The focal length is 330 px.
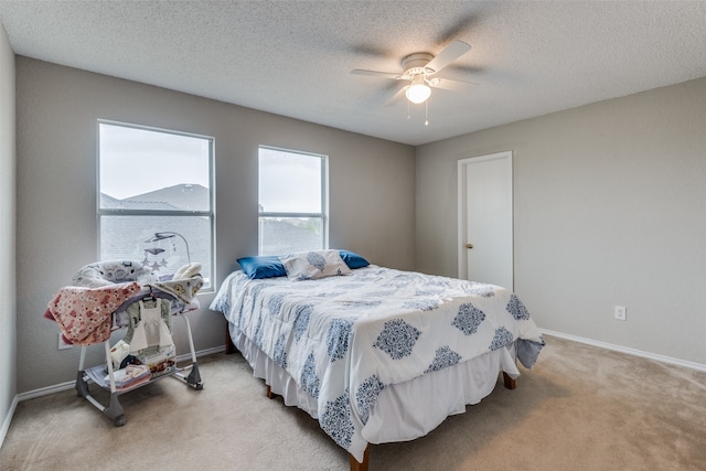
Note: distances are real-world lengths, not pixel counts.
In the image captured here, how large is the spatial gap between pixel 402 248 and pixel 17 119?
13.8 ft

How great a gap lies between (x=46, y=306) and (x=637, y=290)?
5017 millimetres

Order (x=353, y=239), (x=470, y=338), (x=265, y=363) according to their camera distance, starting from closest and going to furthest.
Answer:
(x=470, y=338)
(x=265, y=363)
(x=353, y=239)

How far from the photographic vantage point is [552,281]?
3.70 meters

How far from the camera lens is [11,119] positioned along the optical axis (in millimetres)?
2215

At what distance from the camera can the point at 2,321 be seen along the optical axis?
1.96 metres

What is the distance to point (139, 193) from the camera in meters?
2.89

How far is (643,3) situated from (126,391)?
386cm

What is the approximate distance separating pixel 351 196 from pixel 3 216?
10.3 feet

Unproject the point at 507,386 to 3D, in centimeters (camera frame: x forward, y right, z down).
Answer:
(244, 114, 111)

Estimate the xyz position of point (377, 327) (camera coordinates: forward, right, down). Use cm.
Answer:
(168, 13, 46)

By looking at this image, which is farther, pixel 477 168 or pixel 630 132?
pixel 477 168

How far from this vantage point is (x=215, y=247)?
3.23 meters

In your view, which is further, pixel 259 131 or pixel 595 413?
pixel 259 131

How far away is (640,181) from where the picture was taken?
310 centimetres

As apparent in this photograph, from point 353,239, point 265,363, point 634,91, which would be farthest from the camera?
point 353,239

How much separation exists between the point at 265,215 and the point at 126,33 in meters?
1.90

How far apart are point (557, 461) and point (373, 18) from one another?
8.64ft

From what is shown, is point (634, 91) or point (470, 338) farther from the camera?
point (634, 91)

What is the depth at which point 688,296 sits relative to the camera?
113 inches

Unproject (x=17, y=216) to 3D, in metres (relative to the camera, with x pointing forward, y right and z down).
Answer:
(2.35, -2.38, -0.13)

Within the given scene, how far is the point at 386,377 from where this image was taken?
1.58 m

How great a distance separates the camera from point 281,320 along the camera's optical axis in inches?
85.6
